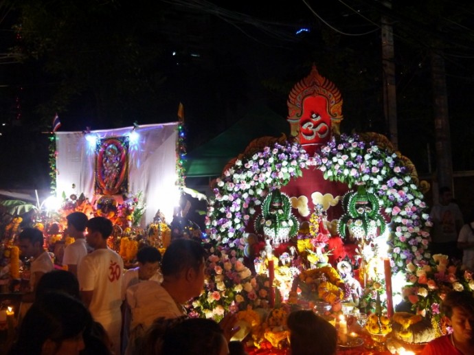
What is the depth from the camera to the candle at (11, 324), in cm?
440.6
